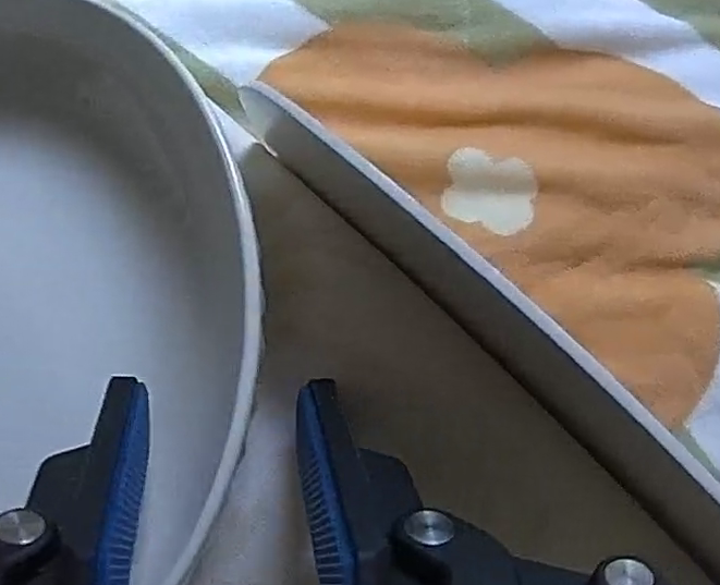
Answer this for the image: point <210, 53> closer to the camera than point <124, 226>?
No
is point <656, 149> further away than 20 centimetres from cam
Yes
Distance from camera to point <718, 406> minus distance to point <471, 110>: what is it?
About -5.7 centimetres
